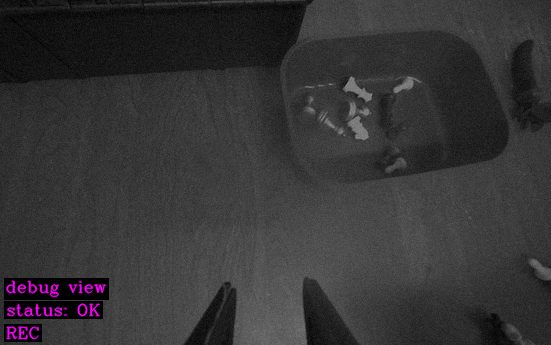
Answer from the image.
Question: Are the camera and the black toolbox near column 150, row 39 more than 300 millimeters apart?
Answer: no

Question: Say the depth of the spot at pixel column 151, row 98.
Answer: 258 millimeters

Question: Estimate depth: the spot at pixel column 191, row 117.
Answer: 256 millimeters

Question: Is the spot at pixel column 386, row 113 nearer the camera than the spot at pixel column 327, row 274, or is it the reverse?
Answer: the spot at pixel column 327, row 274

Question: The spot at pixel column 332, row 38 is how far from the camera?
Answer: 218 millimeters

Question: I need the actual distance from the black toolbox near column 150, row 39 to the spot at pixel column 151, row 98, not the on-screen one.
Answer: 70 millimeters

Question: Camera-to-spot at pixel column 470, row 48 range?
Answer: 230 millimeters

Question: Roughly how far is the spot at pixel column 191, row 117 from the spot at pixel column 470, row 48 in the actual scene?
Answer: 352 millimeters

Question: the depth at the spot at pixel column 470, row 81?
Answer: 237 millimeters

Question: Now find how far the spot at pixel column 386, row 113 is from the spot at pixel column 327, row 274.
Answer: 216 millimeters

